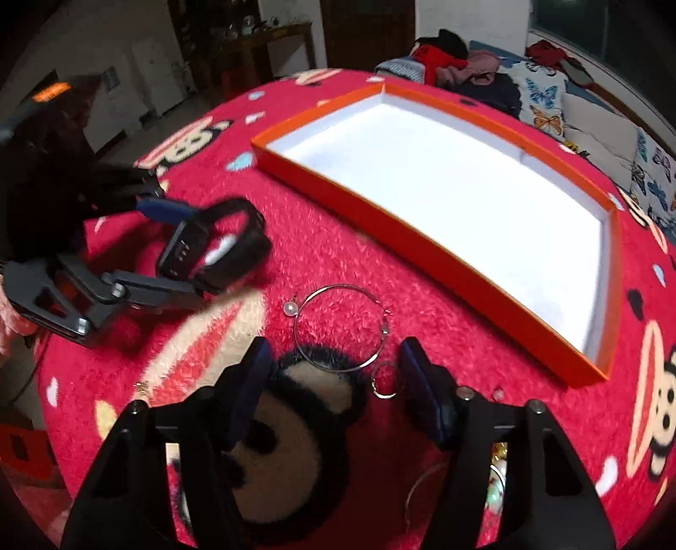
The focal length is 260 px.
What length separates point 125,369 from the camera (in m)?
0.123

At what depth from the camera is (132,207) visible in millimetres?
132

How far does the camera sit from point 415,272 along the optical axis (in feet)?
0.480

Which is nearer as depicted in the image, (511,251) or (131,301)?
(131,301)

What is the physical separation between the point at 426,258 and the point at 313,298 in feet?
0.214

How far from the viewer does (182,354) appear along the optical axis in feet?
0.423

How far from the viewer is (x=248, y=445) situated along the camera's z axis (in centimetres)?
10.2

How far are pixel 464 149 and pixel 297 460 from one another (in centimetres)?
27.6

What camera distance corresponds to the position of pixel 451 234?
0.156 m

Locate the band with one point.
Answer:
(220, 243)

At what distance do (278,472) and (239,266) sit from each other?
0.102 m

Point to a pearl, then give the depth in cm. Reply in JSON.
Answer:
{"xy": [291, 308], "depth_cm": 14.1}

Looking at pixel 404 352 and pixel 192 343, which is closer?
pixel 404 352

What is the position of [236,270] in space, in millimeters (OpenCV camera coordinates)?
(-50, -2, 120)

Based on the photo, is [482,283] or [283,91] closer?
[482,283]

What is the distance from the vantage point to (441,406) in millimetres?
71

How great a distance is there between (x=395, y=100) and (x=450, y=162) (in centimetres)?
12.8

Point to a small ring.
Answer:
[385,381]

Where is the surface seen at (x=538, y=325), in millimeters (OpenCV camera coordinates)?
(93, 23, 93)

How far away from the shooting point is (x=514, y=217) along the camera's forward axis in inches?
6.33
